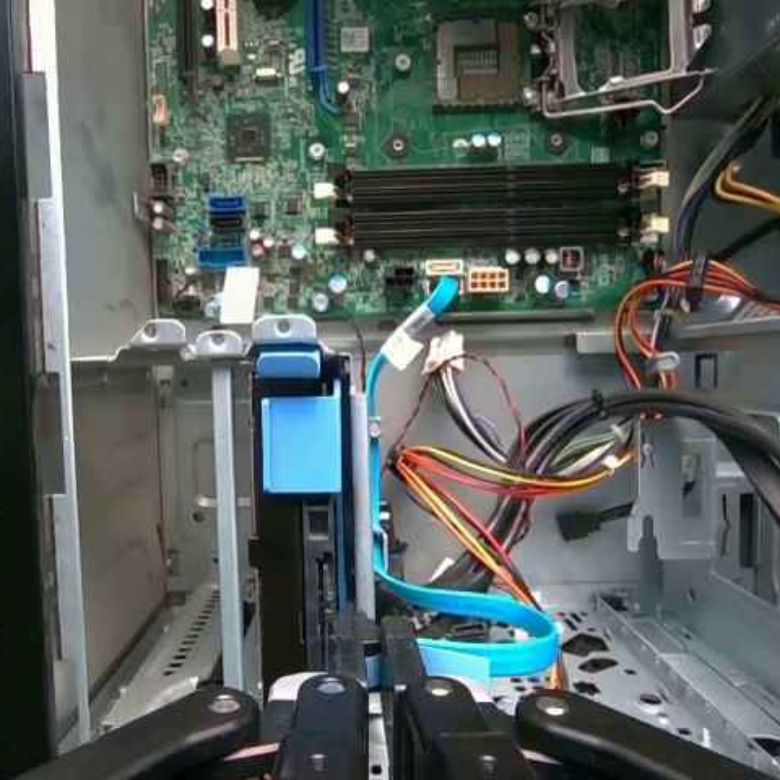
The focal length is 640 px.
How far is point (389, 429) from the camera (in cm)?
32.1
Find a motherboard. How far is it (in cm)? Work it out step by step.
Location: (358, 150)
Opposite edges: (151, 159), (662, 159)
Size in the image = 662 - 151 = 511 px
True size: about 24.2 cm
Distance = focal length * true size / size in the image = 640 * 24.2 / 511 = 30.3 cm
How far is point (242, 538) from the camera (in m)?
0.19
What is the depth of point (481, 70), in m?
0.30
